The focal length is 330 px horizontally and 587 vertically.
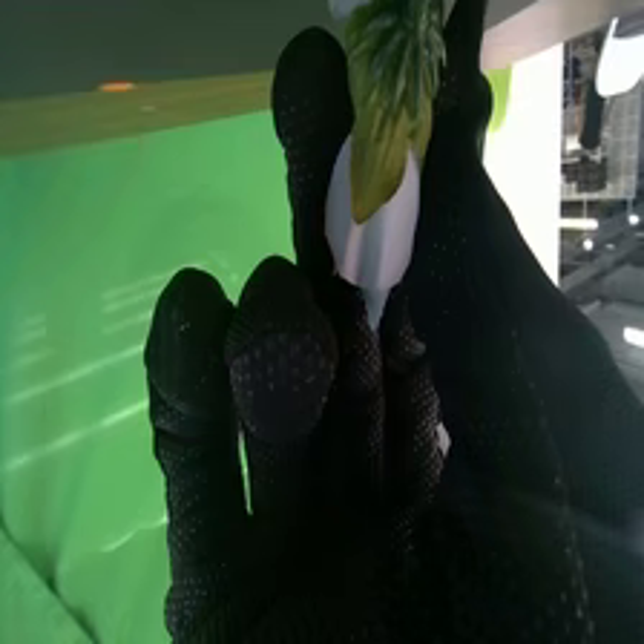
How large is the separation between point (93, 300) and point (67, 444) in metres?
0.28

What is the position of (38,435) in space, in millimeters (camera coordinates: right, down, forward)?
(-878, 200, 988)

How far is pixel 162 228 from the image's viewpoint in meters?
1.05

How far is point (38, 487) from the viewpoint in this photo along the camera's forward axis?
1.01 meters

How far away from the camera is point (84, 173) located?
939 millimetres

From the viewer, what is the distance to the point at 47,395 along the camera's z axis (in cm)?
98.3

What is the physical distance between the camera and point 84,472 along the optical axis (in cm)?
105.9

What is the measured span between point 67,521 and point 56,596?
15.1cm

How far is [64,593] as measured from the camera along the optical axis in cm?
107.8

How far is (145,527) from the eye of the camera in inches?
46.00

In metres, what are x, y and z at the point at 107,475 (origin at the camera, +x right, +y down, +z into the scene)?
(-0.736, 0.297, 1.090)

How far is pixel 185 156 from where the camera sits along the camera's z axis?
1042 mm

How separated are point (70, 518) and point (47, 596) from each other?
0.16 meters

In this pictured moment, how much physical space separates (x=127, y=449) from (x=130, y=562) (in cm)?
24.7

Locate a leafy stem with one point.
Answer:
(389, 107)
